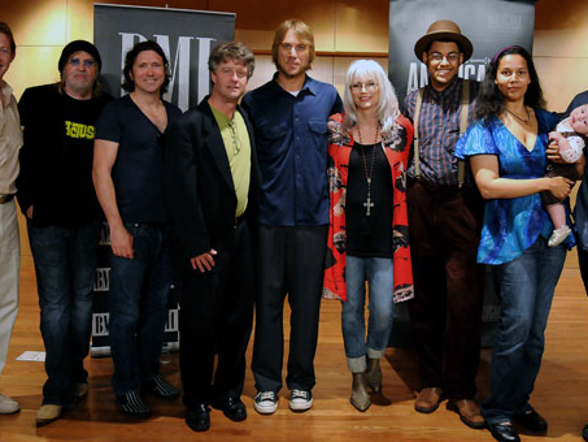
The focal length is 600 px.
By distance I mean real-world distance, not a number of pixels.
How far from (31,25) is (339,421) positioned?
6.02 m

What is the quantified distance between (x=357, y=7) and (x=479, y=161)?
468cm

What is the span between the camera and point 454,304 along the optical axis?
302cm

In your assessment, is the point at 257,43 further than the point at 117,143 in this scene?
Yes

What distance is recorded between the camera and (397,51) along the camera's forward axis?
3.95 m

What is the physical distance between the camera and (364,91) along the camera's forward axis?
290 cm

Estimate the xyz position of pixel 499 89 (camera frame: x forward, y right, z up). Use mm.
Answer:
(2747, 948, 609)

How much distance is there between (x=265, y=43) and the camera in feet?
22.5

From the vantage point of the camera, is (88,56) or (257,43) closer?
(88,56)

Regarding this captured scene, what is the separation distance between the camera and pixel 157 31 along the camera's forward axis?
3729mm

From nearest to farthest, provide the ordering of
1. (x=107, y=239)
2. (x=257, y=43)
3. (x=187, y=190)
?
(x=187, y=190) → (x=107, y=239) → (x=257, y=43)

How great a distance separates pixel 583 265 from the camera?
2.79 metres

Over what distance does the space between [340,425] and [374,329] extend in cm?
51

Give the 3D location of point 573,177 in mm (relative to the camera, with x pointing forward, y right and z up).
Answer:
(2620, 1232, 192)

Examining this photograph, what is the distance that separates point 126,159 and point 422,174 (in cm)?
149

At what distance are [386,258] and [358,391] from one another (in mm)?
759

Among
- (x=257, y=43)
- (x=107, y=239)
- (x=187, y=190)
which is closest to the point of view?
(x=187, y=190)

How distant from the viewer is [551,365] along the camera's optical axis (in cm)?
389

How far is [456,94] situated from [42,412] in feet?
8.57

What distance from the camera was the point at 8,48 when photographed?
112 inches

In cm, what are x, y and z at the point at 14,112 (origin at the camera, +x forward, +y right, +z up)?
(297, -138, 54)

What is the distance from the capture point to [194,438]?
278 centimetres

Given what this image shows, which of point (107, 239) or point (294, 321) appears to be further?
point (107, 239)
